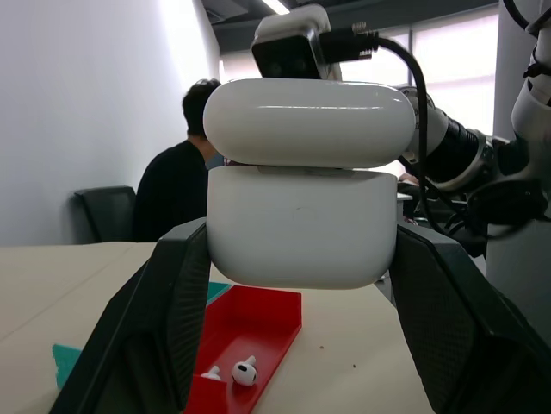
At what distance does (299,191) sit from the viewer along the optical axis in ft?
0.285

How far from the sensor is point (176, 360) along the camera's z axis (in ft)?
0.216

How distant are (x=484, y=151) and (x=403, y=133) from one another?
0.287 m

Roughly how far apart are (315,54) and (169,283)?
0.599ft

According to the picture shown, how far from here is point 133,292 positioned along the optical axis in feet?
0.214

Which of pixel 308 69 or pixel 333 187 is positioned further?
pixel 308 69

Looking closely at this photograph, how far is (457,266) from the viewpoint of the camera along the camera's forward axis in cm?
6.7

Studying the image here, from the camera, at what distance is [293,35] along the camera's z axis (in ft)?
0.646

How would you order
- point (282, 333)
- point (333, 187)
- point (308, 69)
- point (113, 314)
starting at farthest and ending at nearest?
point (282, 333) > point (308, 69) > point (333, 187) > point (113, 314)

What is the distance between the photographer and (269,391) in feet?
0.878

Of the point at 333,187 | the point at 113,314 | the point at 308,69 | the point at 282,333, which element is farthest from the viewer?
the point at 282,333

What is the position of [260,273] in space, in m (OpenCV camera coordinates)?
(-0.004, 0.017, 0.087)

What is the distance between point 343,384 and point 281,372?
0.176 feet

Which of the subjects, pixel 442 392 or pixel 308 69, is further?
pixel 308 69

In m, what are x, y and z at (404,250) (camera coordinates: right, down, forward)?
(0.033, 0.011, 0.086)

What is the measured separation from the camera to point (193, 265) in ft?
0.258

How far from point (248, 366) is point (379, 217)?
215mm

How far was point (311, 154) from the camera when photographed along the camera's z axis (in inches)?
3.24

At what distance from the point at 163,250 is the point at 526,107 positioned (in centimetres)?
33.5

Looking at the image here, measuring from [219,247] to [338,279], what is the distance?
0.104ft

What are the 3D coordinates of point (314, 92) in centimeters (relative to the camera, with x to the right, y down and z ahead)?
(0.9, -2.7, 7.9)

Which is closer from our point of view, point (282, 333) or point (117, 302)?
point (117, 302)

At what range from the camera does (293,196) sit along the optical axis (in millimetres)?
87
